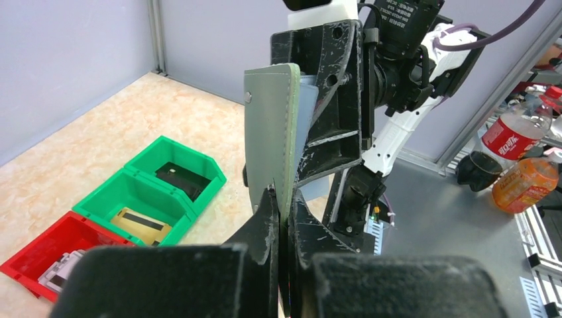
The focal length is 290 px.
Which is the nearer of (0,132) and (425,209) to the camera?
(0,132)

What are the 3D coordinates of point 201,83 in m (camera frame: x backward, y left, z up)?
(-1.035, 0.306, 0.273)

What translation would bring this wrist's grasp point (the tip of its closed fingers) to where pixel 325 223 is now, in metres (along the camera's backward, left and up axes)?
(-0.536, -0.094, -0.135)

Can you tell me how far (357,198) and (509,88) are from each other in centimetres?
48.9

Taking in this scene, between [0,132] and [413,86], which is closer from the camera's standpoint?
[413,86]

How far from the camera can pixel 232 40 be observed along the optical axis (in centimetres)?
88.9

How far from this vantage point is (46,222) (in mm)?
555

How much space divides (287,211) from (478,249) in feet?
2.62

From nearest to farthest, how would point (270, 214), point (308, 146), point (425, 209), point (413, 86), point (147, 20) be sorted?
point (270, 214), point (308, 146), point (413, 86), point (425, 209), point (147, 20)

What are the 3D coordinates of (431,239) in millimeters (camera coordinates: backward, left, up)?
(-708, -364, -200)

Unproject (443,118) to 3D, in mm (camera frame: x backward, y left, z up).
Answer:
(-833, -461, 118)

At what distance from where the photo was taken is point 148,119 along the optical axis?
813 millimetres

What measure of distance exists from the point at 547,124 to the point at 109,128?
3.677ft

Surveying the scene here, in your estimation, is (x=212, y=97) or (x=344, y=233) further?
(x=212, y=97)

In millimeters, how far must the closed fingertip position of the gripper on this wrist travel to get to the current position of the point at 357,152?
85

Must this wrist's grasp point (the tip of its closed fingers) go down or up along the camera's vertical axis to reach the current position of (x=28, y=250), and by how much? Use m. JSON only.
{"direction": "down", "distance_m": 0.123}

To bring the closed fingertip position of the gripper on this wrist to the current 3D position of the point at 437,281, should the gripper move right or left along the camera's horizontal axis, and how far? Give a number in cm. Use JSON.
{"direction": "right", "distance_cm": 1.7}

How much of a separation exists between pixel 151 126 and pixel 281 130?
2.561 feet

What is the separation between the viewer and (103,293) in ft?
0.10

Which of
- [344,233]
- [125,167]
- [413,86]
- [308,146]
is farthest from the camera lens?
[344,233]

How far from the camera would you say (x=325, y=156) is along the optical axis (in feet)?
0.68

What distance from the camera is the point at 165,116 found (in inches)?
32.91

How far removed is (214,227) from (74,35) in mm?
580

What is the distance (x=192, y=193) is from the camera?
64.5 cm

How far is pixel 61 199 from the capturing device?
0.59m

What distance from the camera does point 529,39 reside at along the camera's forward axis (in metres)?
0.65

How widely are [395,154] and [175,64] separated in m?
0.82
